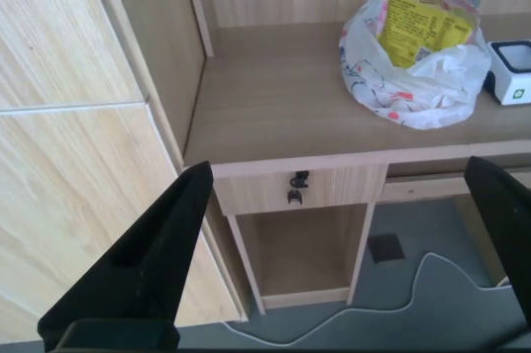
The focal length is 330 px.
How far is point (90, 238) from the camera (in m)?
0.573
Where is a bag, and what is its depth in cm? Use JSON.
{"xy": [416, 89], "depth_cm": 48.3}
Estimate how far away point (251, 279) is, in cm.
81.9
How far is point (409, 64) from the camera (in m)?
0.523
